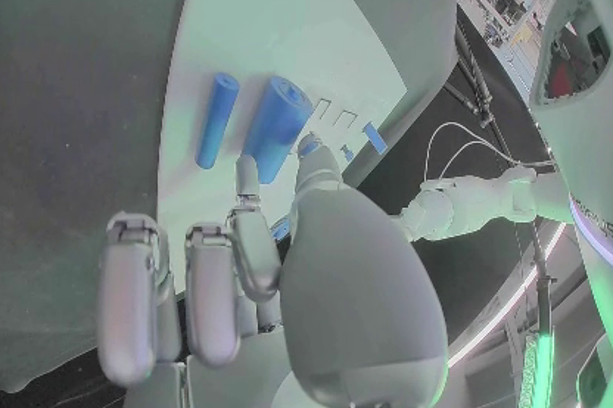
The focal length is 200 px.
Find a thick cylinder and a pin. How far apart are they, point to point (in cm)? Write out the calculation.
Thick cylinder: at (277, 124), depth ≈ 11.9 cm
Pin: at (218, 118), depth ≈ 10.3 cm
Gap in the image plane ≈ 3.2 cm
Depth gap = 11.9 - 10.3 = 1.6 cm
Straight-line distance = √(gap in the image plane² + depth gap²) = √(3.2² + 1.6²) = 3.6 cm
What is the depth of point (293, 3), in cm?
8.7
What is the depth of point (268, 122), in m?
0.120
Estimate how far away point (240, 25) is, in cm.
8.2
